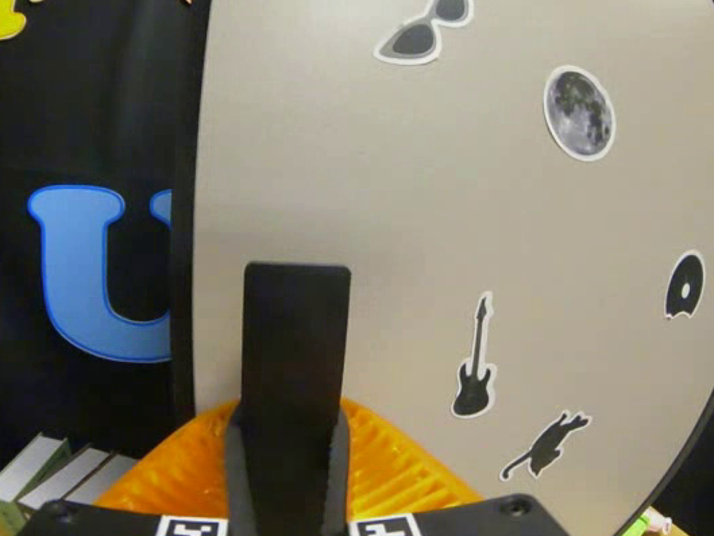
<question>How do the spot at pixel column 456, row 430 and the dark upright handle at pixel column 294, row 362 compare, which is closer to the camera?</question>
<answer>The dark upright handle at pixel column 294, row 362 is closer to the camera.</answer>
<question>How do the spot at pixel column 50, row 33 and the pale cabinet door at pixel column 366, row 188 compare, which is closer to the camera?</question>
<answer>The pale cabinet door at pixel column 366, row 188 is closer to the camera.</answer>
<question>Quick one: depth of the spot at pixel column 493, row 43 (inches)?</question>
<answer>Depth: 6.0 inches.</answer>
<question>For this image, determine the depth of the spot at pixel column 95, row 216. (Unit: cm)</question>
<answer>About 54.6 centimeters from the camera.</answer>
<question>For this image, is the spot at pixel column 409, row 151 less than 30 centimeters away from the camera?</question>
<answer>Yes.</answer>
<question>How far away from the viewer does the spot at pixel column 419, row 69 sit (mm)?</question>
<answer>Estimated at 149 millimeters.</answer>
